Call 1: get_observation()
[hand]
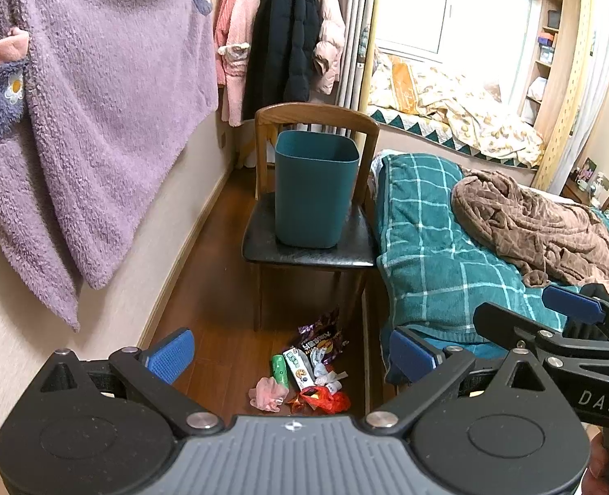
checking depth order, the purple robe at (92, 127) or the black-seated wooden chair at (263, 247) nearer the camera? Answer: the purple robe
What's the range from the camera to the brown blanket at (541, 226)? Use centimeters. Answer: 93.6 centimeters
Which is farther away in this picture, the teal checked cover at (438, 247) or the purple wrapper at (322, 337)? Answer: the purple wrapper
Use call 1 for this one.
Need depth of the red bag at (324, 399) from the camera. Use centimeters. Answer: 92.4 centimeters
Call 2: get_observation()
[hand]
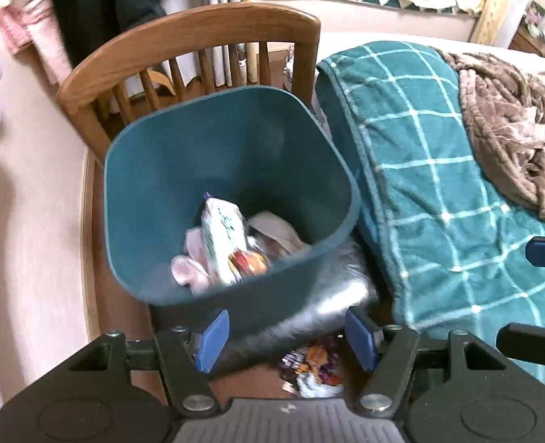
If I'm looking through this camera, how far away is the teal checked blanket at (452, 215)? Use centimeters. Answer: 44.2 centimeters
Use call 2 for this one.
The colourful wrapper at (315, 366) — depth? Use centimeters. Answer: 79.1 centimeters
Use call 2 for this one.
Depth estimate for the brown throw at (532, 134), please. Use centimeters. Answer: 46.2 centimeters
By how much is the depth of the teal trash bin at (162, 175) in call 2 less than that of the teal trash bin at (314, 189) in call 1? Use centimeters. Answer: 39.3 centimeters
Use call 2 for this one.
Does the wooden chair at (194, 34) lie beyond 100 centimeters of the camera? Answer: nope
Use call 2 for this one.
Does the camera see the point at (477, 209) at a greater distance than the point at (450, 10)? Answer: nope
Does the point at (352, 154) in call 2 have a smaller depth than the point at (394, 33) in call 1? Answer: yep
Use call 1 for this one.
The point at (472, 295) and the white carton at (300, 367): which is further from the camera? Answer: the white carton at (300, 367)
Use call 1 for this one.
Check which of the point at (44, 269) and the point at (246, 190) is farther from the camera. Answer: the point at (246, 190)
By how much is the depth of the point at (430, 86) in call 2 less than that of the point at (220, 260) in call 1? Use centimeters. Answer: 94.7 centimeters
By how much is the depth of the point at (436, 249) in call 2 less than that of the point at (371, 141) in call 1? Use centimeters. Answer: 58.6 centimeters
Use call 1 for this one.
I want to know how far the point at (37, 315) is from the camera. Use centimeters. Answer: 45.7 centimeters
